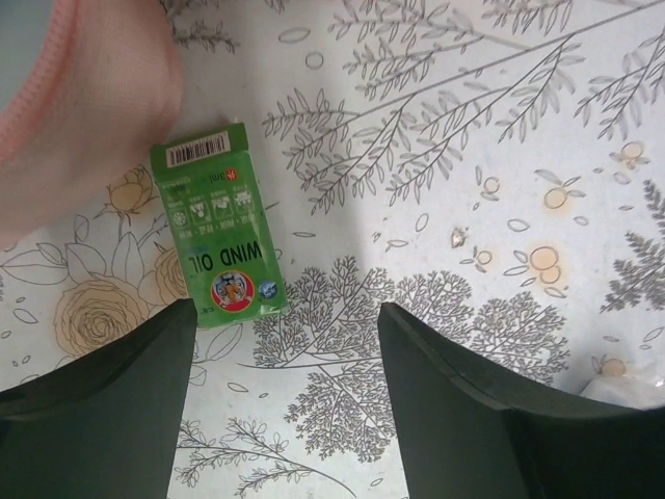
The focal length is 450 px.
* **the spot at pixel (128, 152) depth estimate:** 0.140 metres.
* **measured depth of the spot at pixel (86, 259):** 0.165 metres.
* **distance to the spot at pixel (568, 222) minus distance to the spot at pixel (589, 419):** 0.139 metres.
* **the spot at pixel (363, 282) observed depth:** 0.179 metres.
